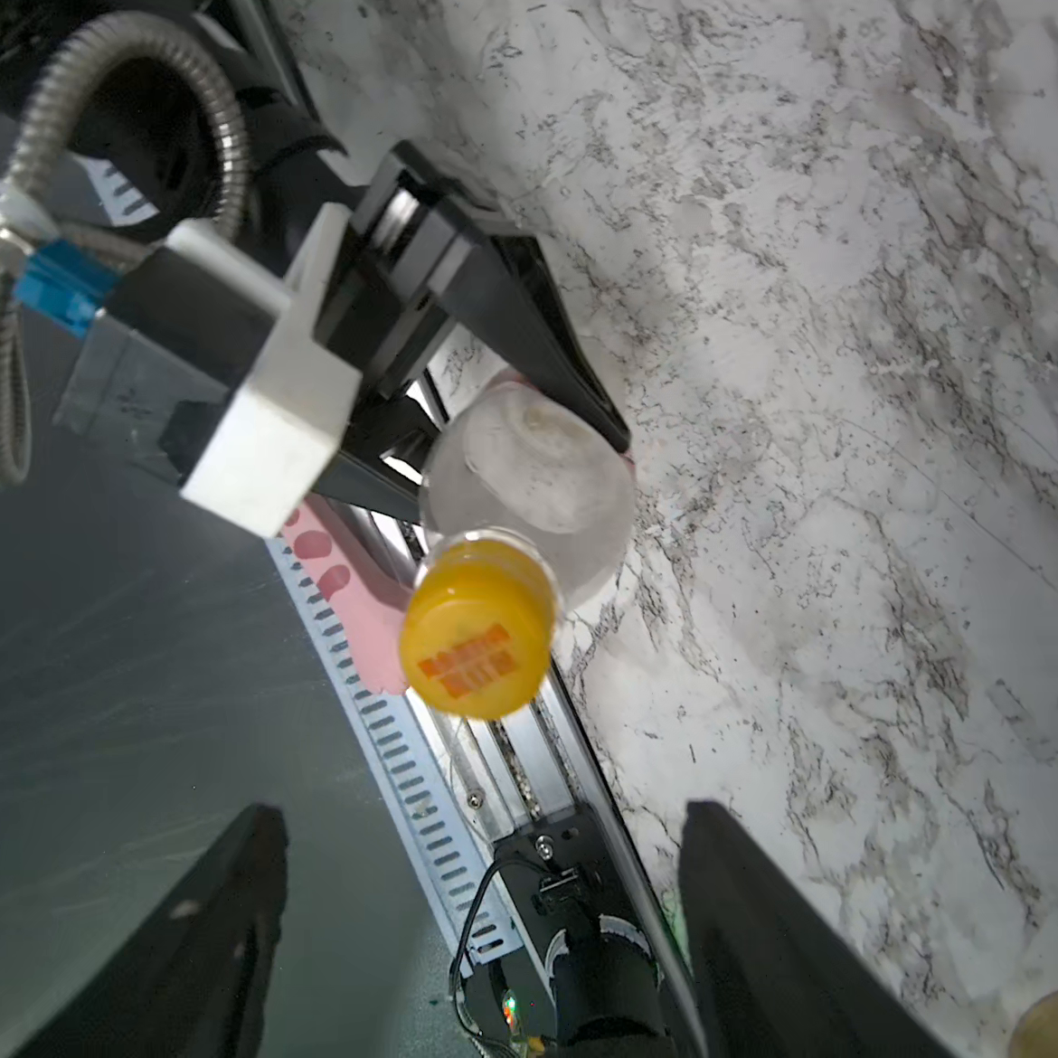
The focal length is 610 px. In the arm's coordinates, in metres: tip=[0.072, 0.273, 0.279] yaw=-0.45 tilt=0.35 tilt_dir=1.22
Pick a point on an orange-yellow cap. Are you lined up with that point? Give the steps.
Orange-yellow cap: at (481, 611)
Where the gripper would land: (512, 535)
Gap right in the picture: about -0.003 m
Gap up in the picture: about 0.032 m, after correcting for the viewing angle (in raw pixels, the point is below the landing spot)
Picture right, in the arm's axes = (cos(yaw), sin(yaw)) = (cos(-0.45), sin(-0.45)) = (0.900, -0.435)
Picture up, in the arm's axes = (-sin(yaw), cos(yaw)) = (0.435, 0.900)
Move = gap right * picture right + gap up * picture up = -0.003 * (0.900, -0.435) + 0.032 * (0.435, 0.900) = (0.011, 0.030) m
New position = tip + move = (0.072, 0.273) + (0.011, 0.030) = (0.083, 0.303) m
Distance to move = sqrt(0.011^2 + 0.030^2) = 0.032 m
Lined up (within 0.02 m)? 0.032 >= 0.02, so no
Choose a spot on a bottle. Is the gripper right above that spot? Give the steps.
Bottle: at (529, 486)
Where the gripper would land: (512, 535)
Gap right in the picture: about 0.006 m
Gap up in the picture: about 0.046 m
Picture right, in the arm's axes = (cos(yaw), sin(yaw)) = (cos(-0.45), sin(-0.45)) = (0.900, -0.435)
Picture up, in the arm's axes = (-sin(yaw), cos(yaw)) = (0.435, 0.900)
Move = gap right * picture right + gap up * picture up = 0.006 * (0.900, -0.435) + 0.046 * (0.435, 0.900) = (0.025, 0.039) m
New position = tip + move = (0.072, 0.273) + (0.025, 0.039) = (0.097, 0.312) m
Distance to move = sqrt(0.025^2 + 0.039^2) = 0.046 m
Lined up (within 0.02 m)? 0.046 >= 0.02, so no
